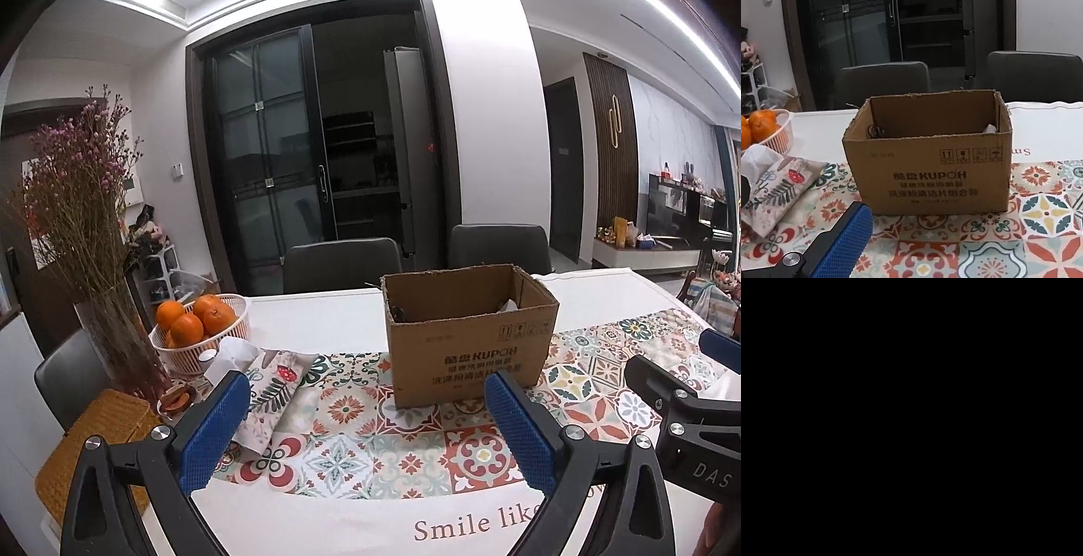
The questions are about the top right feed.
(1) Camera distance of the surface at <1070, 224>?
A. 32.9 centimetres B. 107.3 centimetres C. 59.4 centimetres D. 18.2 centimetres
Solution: A
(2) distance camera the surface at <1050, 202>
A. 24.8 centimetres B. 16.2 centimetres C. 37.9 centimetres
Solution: C
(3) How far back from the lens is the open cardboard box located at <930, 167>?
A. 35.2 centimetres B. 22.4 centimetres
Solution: A
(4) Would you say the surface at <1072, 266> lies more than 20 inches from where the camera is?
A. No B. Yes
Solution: A
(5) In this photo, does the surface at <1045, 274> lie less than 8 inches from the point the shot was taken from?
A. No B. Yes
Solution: A
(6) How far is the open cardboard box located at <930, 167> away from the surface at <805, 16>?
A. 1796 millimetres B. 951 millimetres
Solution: A
